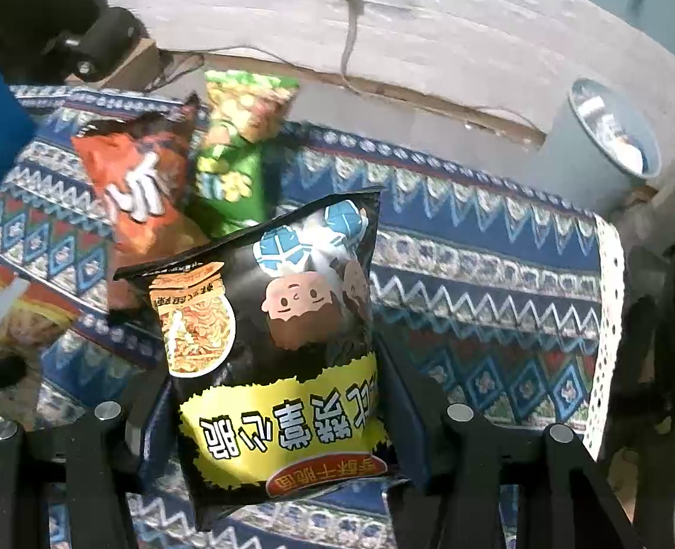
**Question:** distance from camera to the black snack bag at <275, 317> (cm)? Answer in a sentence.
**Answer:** The z-distance from the camera to the black snack bag at <275, 317> is 8.7 cm.

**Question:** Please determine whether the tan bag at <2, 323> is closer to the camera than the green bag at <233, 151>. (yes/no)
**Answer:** yes

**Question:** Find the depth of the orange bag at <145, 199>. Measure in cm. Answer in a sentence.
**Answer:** The image puts the orange bag at <145, 199> at a depth of 19.4 cm.

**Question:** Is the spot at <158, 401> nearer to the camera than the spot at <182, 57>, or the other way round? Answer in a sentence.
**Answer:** Measured from the camera, the closer of the spot at <182, 57> and the spot at <158, 401> is the spot at <158, 401>.

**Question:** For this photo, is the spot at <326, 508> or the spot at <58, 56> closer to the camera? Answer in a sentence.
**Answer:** Looking at the spot at <326, 508> and the spot at <58, 56>, the camera sits closer to the spot at <326, 508>.

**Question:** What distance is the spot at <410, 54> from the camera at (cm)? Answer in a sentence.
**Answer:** Measured from the camera, the spot at <410, 54> is 71.2 cm away.

